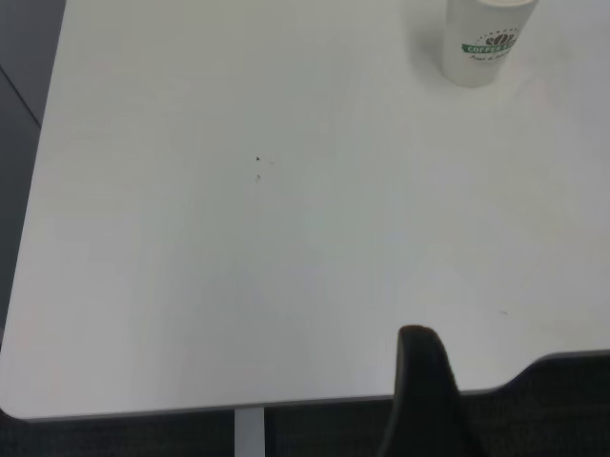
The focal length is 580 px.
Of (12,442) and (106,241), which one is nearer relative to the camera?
(106,241)

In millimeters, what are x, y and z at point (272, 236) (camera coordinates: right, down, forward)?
(-36, 1, 539)

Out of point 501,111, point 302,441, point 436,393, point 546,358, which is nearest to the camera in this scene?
point 436,393

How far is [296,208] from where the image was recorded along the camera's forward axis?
55.1cm

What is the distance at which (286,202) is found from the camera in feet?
1.820

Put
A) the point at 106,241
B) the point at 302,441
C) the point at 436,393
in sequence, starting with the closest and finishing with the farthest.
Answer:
the point at 436,393 → the point at 106,241 → the point at 302,441

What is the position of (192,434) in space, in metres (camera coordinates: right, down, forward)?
(-0.272, 0.455, 1.339)

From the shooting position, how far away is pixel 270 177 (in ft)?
1.862

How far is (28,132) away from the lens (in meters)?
1.230

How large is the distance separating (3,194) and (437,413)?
108.0 centimetres

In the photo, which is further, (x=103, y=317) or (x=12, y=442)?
(x=12, y=442)

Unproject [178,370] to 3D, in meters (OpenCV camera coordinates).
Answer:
(-0.110, 0.113, 0.488)

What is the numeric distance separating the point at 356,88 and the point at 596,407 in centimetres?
105.2

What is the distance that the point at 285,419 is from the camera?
133.3cm

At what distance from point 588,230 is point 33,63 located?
112.2cm

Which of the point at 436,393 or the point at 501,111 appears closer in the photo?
the point at 436,393

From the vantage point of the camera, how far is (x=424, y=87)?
0.609 meters

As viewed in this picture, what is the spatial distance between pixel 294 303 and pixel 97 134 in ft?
0.891

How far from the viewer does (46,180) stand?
572mm

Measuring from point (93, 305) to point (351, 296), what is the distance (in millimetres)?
226

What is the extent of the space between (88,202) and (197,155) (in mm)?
113

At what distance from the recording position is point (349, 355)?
0.489 m

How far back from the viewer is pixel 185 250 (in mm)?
535
